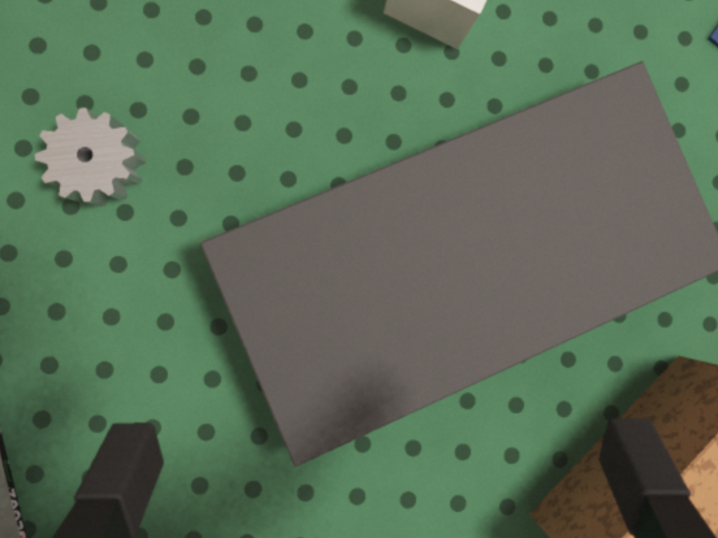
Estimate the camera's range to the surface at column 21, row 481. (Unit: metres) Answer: roughly 0.251m
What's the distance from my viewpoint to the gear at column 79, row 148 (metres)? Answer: roughly 0.236m
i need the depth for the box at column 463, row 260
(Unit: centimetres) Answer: roughly 23.1cm
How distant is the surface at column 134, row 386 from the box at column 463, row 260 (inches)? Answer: roughly 5.8in
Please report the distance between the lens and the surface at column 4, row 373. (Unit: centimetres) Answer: roughly 25.0cm
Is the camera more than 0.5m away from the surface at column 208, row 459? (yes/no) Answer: no
